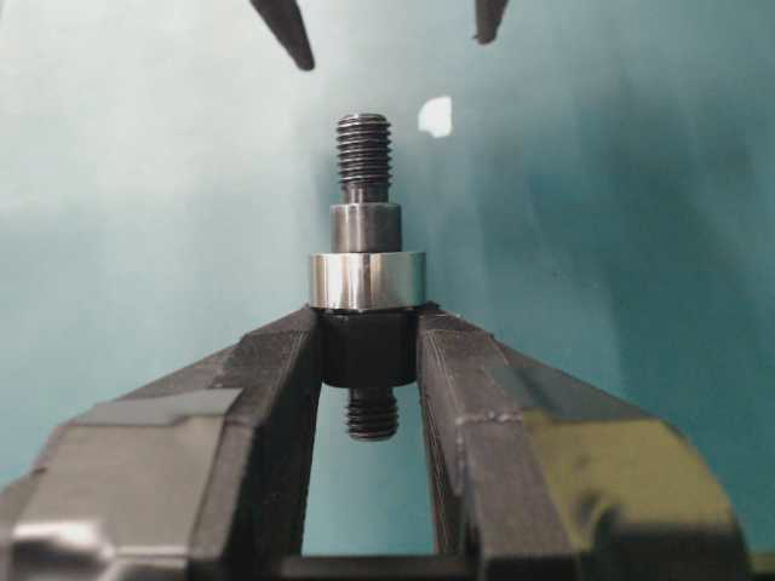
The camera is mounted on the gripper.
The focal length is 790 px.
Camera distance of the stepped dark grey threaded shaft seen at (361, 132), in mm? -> roughly 157 mm
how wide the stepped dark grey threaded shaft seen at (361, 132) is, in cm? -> roughly 1.0 cm
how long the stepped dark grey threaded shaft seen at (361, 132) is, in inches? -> roughly 0.7 in
